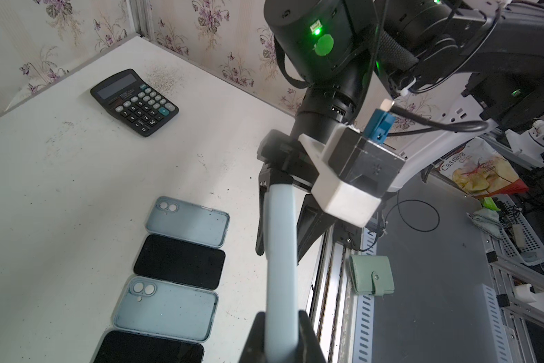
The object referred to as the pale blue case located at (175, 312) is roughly 15cm long.
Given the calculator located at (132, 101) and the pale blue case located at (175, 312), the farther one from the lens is the calculator.
